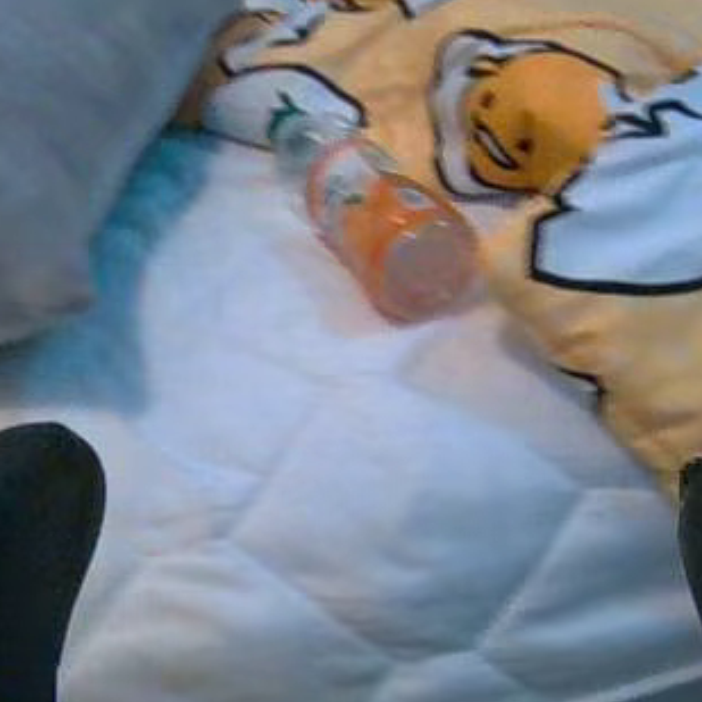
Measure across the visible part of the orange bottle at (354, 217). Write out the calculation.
Real size ~ 5.5 cm
Opposite edges: (322, 243), (407, 177)
Size in pixels = sqrt((407 - 322)**2 + (243 - 177)**2) = 108 px
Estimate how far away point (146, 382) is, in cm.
42.1
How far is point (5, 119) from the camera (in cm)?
39.1
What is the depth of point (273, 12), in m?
0.64
